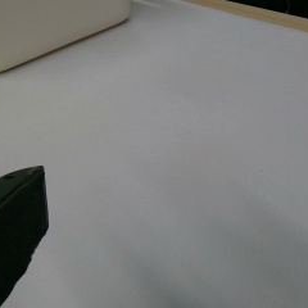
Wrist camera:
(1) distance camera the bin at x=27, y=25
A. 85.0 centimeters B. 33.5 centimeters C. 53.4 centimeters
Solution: B. 33.5 centimeters
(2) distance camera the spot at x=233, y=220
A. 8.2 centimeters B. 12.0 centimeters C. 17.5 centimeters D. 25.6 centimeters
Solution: C. 17.5 centimeters
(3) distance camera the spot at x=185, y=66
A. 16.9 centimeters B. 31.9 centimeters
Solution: B. 31.9 centimeters
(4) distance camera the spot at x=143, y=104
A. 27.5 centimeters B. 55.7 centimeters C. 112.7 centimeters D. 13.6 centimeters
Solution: A. 27.5 centimeters
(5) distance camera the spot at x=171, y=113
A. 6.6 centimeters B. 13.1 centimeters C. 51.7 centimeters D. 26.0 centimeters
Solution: D. 26.0 centimeters
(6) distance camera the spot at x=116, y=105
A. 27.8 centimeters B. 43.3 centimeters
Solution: A. 27.8 centimeters
